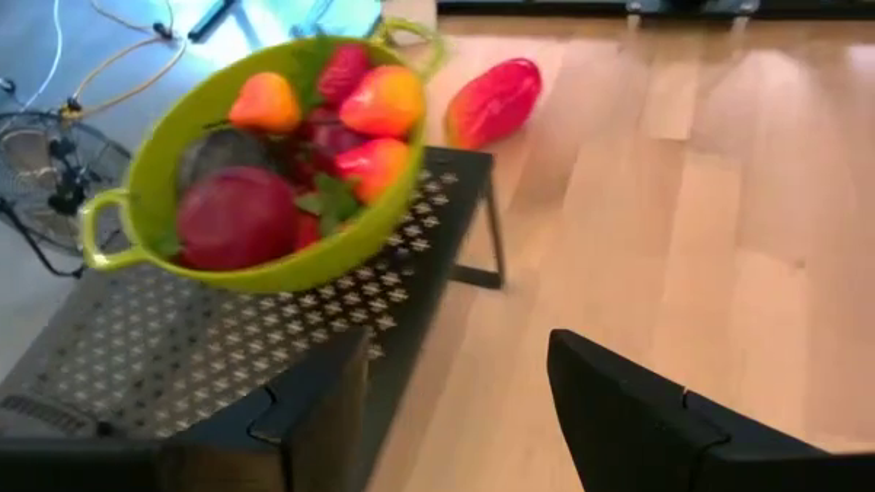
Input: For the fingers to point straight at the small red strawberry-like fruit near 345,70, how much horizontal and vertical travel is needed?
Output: 1.8 in to the left, 2.7 in up
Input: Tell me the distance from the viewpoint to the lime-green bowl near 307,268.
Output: approximately 7.4 in
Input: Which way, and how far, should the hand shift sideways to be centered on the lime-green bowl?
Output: 2.1 in to the left
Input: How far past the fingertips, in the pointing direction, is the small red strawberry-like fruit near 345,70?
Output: approximately 6.3 in
